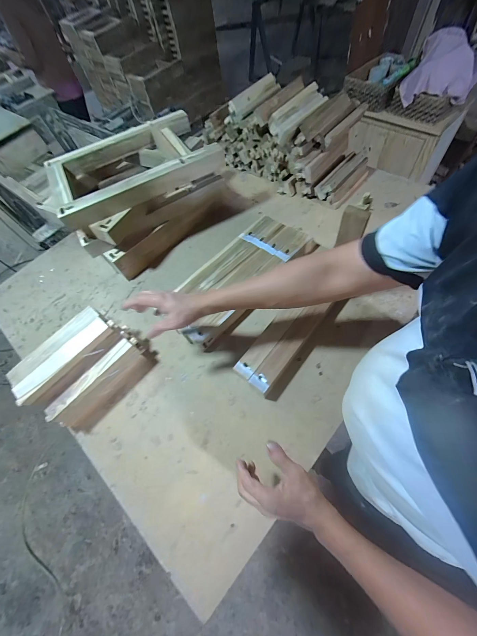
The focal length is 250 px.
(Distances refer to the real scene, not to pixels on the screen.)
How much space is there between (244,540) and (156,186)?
828 mm

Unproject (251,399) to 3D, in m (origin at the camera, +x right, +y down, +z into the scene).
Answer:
(0.033, 0.191, 0.572)

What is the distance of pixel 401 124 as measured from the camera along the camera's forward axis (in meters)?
1.34

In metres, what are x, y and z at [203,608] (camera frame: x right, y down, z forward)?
(-0.059, 0.500, 0.414)

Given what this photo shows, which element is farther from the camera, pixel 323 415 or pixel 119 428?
pixel 119 428

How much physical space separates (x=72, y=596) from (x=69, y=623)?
0.279ft

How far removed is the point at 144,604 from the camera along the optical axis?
1.01m

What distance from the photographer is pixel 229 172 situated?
1001mm

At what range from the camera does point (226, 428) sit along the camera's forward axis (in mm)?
549

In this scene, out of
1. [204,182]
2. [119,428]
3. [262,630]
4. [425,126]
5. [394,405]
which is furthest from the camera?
[425,126]

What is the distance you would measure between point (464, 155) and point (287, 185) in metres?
1.72

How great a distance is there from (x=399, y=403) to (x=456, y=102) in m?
1.62

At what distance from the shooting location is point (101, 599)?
3.391ft

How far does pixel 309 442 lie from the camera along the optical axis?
510 mm

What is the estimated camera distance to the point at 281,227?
76.7 cm

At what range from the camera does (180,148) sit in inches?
31.52

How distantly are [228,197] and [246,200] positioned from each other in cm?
6.5

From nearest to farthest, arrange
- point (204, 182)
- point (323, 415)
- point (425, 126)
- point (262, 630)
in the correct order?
point (323, 415), point (204, 182), point (262, 630), point (425, 126)

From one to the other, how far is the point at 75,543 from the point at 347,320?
1524mm

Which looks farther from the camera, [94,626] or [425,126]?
[425,126]

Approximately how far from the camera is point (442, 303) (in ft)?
0.86

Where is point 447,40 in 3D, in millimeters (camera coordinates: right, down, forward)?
(925, -1214, 1118)
